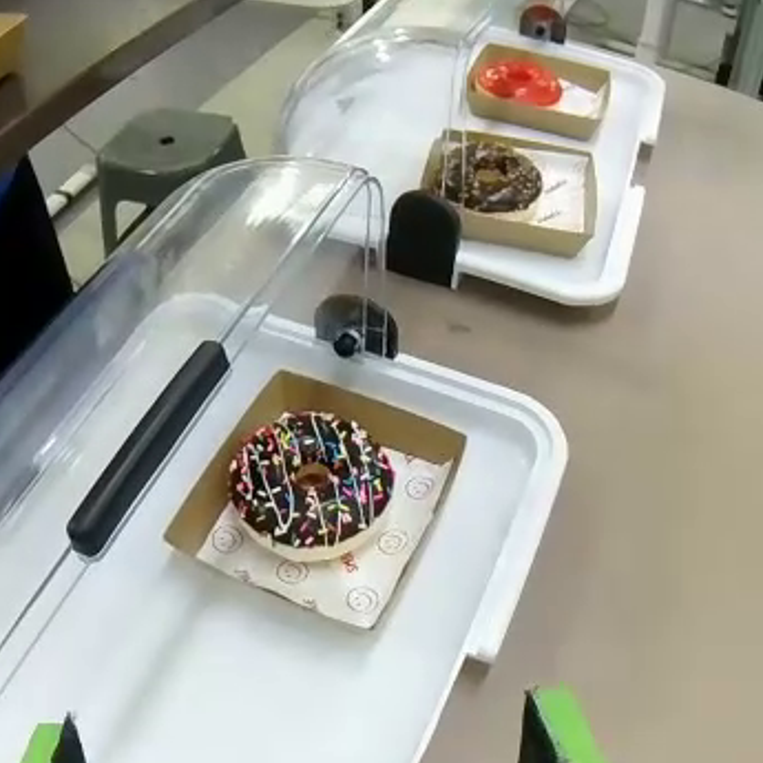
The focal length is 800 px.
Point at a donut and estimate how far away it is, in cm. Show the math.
Location: (308, 478)
Edges: (255, 539), (363, 431)
Size in the image = √((363 - 255)² + (539 - 431)²) = 153 px
Actual size ≈ 9.0 cm
Depth = focal length × actual size / size in the image = 800 × 9.0 / 153 = 47.1 cm
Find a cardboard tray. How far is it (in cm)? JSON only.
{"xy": [589, 76], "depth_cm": 75.3}
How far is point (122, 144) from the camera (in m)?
1.624
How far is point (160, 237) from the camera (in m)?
0.380
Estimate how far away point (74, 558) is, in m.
0.259
